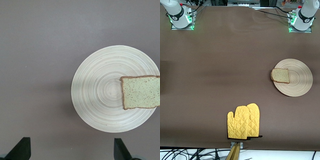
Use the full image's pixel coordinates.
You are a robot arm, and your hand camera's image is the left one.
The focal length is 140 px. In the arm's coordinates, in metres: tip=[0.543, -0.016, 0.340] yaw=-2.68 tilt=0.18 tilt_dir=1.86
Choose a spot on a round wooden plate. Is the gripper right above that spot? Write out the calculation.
Round wooden plate: at (99, 89)
Spot straight below the gripper: (81, 81)
Error right in the image: about 0.060 m
Error up in the image: about -0.033 m
Image right, in the arm's axes = (cos(yaw), sin(yaw)) = (cos(-2.68), sin(-2.68)) = (-0.895, -0.445)
Image up, in the arm's axes = (-sin(yaw), cos(yaw)) = (0.445, -0.895)
Move = error right * image right + error up * image up = 0.060 * (-0.895, -0.445) + (-0.033) * (0.445, -0.895) = (-0.068, 0.003) m
Goal = tip + move = (0.543, -0.016) + (-0.068, 0.003) = (0.475, -0.013) m
Distance to move = sqrt((-0.068)^2 + 0.003^2) = 0.068 m
Lined up (within 0.02 m)? 0.068 >= 0.02, so no
